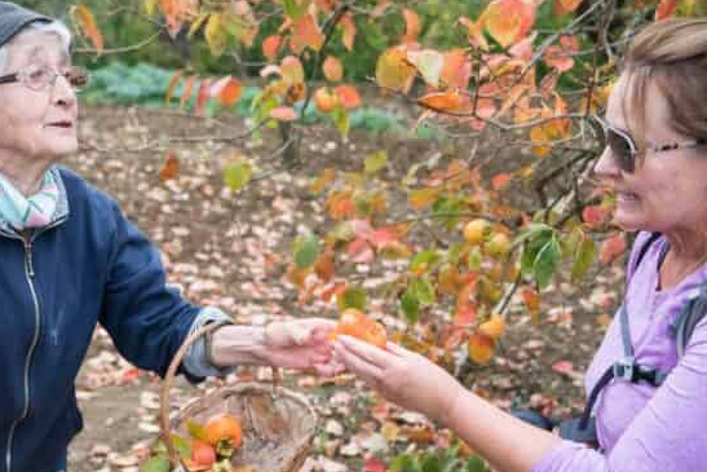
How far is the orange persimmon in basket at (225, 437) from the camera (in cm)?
241.8
